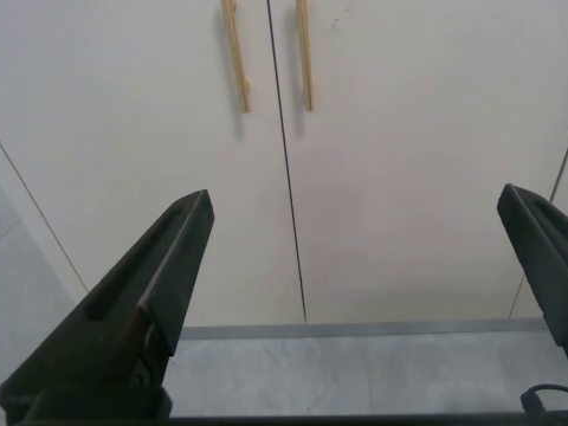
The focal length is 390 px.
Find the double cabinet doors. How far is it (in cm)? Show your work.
Location: (426, 141)
Edge pixels: (12, 162), (561, 162)
Size in the image = 561 − 12 = 549 px
Actual size ≈ 78.5 cm
Distance = focal length × actual size ÷ size in the image = 390 × 78.5 ÷ 549 = 55.8 cm
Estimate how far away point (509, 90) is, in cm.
49.1
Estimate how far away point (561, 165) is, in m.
0.56
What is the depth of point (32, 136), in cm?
51.7
